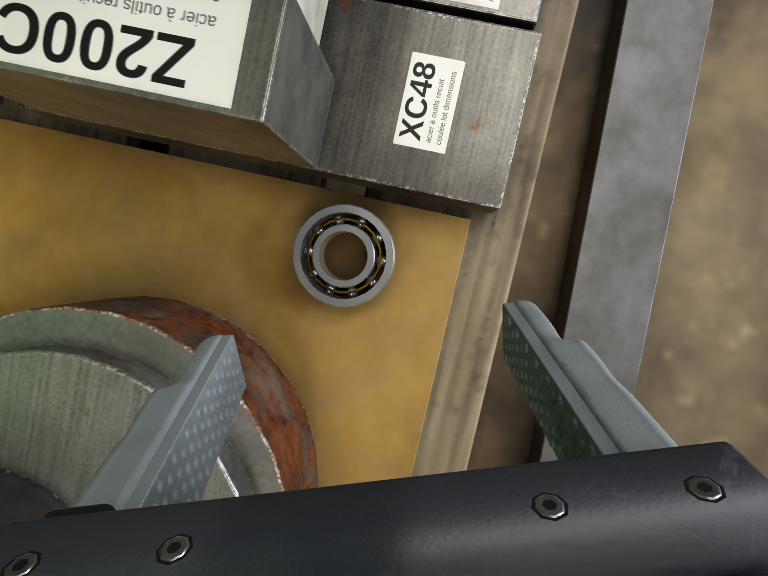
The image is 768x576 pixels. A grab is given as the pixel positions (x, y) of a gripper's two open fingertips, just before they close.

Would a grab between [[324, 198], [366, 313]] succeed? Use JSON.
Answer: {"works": true}

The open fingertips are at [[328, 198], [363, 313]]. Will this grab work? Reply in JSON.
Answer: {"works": true}

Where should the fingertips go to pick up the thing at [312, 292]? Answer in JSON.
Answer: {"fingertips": [[344, 317], [348, 193]]}

